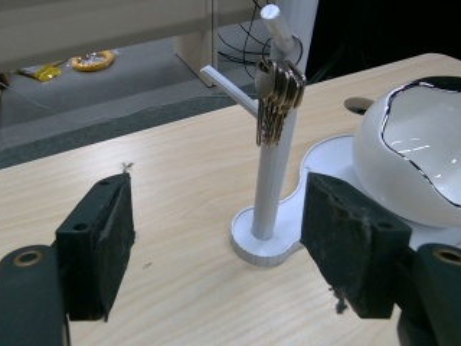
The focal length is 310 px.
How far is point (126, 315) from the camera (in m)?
0.252
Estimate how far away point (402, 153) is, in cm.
31.3
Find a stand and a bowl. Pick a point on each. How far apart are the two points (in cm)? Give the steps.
Stand: at (270, 173), depth ≈ 22.0 cm
Bowl: at (437, 154), depth ≈ 30.3 cm
Difference in the image plane ≈ 18.5 cm
Depth difference = 30.3 − 22.0 = 8.3 cm
Straight-line distance = √(difference in the image plane² + depth difference²) = √(18.5² + 8.3²) = 20.3 cm
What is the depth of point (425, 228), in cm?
27.9
